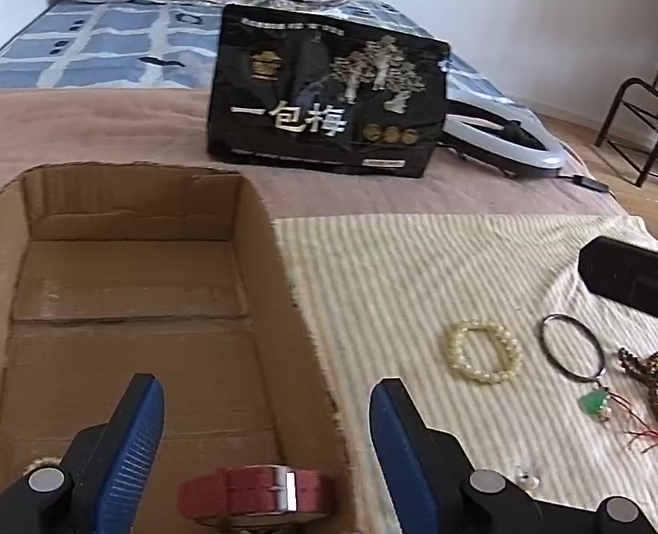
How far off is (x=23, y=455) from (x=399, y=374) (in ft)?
0.742

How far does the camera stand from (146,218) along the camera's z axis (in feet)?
1.059

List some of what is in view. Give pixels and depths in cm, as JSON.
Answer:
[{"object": "red-strap watch", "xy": [257, 492], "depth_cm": 16.7}, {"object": "black printed bag", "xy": [325, 92], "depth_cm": 43.9}, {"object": "open cardboard box", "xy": [136, 272], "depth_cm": 30.7}]

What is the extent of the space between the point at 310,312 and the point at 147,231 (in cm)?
13.0

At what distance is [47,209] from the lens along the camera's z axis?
0.294 meters

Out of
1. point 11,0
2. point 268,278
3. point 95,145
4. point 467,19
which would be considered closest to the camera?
point 268,278

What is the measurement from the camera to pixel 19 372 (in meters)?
0.228

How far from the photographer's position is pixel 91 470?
0.072 meters

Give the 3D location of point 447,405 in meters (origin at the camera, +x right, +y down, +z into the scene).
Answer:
(0.077, 0.087, 0.294)

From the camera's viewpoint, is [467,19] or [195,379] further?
[467,19]

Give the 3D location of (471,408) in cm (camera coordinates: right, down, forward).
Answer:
(9.5, 9.1, 29.6)

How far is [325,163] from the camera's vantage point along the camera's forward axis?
1.549 feet

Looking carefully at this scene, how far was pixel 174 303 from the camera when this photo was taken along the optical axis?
0.297m

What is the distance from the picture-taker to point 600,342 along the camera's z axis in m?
0.376

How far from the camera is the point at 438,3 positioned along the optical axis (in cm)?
158.7

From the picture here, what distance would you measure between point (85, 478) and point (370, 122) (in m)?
0.437

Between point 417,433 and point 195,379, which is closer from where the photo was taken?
point 417,433

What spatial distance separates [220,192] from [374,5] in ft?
4.486
